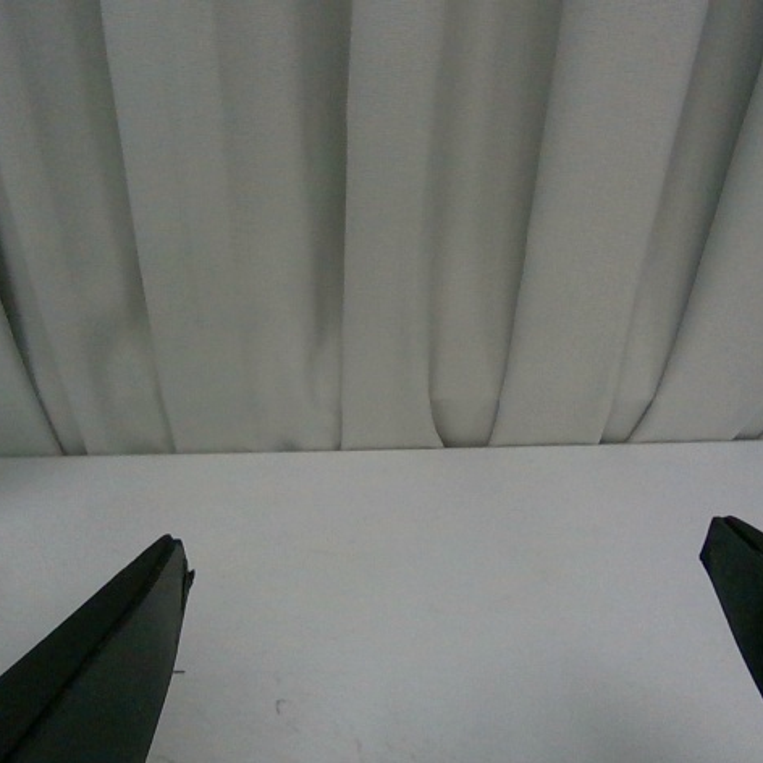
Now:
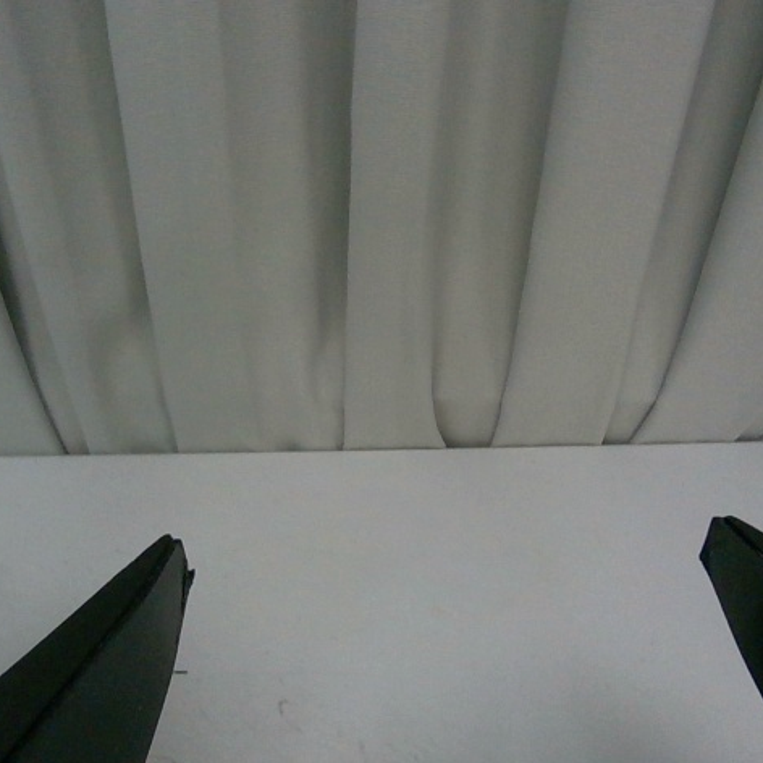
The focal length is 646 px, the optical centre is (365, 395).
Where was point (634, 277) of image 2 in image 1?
[630, 276]
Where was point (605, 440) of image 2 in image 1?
[602, 439]
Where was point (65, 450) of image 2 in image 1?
[63, 451]
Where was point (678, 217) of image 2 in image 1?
[674, 216]
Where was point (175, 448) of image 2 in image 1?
[173, 449]
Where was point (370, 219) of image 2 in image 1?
[367, 219]
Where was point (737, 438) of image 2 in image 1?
[735, 437]
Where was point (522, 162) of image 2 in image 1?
[518, 162]
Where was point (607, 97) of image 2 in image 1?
[601, 97]
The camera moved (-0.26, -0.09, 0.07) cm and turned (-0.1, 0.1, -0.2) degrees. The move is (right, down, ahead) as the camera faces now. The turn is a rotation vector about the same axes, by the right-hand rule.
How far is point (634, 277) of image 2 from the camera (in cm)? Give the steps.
Match in image 1: (630, 276)
Lens distortion: small
Without the rotation = (630, 276) rotated by (0.1, -0.1, 0.2) degrees = (629, 276)
Shift in x = 629 - 634 = -5 px, too small to triangulate
Estimated depth ≈ 43.2 cm
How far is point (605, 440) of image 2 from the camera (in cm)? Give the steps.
Match in image 1: (602, 439)
Lens distortion: small
Without the rotation = (602, 439) rotated by (0.1, -0.1, 0.2) degrees = (601, 439)
Shift in x = 601 - 605 = -4 px, too small to triangulate
Estimated depth ≈ 55.6 cm
